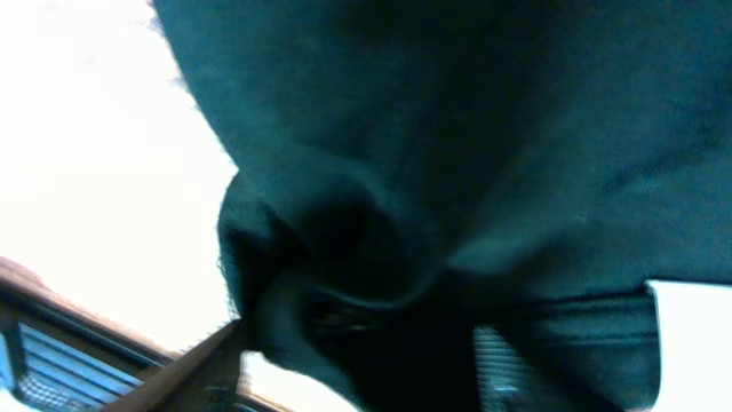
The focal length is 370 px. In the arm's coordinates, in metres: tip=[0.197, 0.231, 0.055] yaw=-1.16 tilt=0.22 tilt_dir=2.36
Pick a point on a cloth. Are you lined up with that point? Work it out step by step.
Cloth: pixel (476, 143)
Where the gripper would land: (389, 239)
Offset right in the picture ≈ 0.027 m
Offset up in the picture ≈ 0.034 m
Picture right, in the arm's axes = (cos(yaw), sin(yaw)) = (cos(-1.16), sin(-1.16)) = (0.399, -0.917)
Picture up, in the arm's axes = (-sin(yaw), cos(yaw)) = (0.917, 0.399)
Move = offset right × picture right + offset up × picture up = 0.027 × (0.399, -0.917) + 0.034 × (0.917, 0.399) = (0.042, -0.011) m
New position = tip + move = (0.197, 0.231) + (0.042, -0.011) = (0.239, 0.220) m
Distance to move = √(0.042² + (-0.011)²) = 0.043 m
Lined up (within 0.02 m)? 0.043 ≥ 0.02, so no
